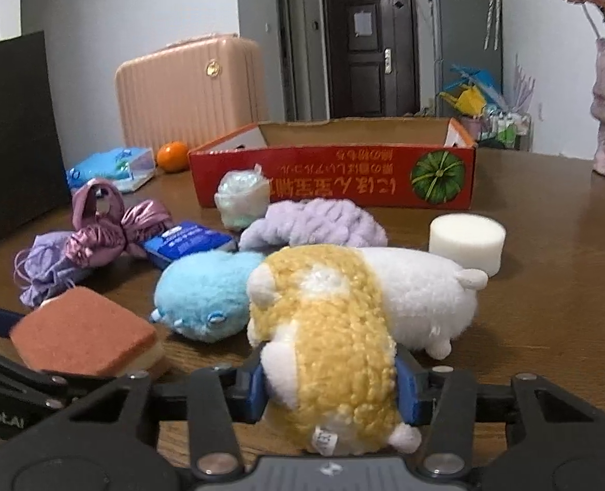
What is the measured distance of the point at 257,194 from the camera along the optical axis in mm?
368

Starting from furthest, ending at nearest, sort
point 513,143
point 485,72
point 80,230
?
1. point 485,72
2. point 513,143
3. point 80,230

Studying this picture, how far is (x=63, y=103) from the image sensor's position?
3378 mm

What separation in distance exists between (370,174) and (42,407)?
14.19 inches

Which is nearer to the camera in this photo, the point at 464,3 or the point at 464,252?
the point at 464,252

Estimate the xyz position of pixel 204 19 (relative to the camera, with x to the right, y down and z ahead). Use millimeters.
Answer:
(-803, -1793, 2618)

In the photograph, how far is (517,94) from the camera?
2.049m

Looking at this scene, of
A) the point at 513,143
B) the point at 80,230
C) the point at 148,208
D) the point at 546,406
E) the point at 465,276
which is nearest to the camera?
the point at 546,406

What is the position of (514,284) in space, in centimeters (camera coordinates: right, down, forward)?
(15.8, 2.8, 25.7)

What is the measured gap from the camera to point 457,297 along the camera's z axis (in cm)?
16.0

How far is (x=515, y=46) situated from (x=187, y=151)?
7.740 feet

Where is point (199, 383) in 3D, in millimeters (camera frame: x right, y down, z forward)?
(-26, 34, 88)

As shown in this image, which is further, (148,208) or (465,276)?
(148,208)

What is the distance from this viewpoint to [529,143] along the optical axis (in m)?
1.803

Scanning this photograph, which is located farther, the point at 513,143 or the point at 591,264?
the point at 513,143

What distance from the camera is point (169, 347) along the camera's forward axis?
0.231m

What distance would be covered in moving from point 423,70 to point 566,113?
346.5 cm

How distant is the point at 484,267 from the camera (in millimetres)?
264

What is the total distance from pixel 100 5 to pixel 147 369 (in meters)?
3.973

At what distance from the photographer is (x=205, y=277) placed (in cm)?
23.2

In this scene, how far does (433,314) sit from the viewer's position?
0.157m

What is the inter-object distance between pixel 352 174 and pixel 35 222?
52.8 centimetres

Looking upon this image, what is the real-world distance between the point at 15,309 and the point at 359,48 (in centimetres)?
489.3
